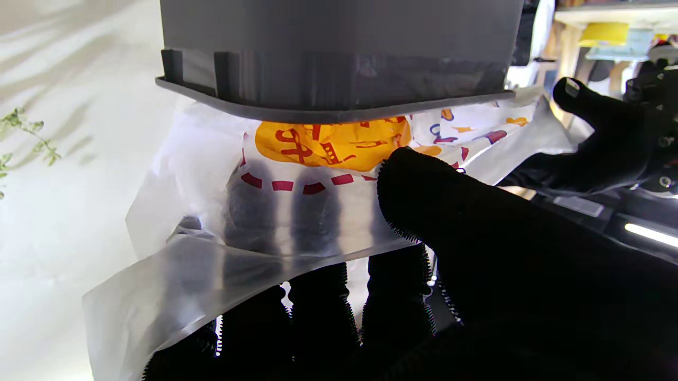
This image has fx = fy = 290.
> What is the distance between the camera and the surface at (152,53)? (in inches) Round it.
Depth: 14 inches.
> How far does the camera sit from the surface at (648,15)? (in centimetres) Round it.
115 centimetres, roughly.
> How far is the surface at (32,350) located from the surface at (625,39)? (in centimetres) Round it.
Approximately 227 centimetres.
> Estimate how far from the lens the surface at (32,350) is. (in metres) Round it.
Its depth is about 0.34 metres.
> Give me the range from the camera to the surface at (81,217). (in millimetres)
The camera is 345 millimetres from the surface at (81,217).
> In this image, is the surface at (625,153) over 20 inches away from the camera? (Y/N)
N
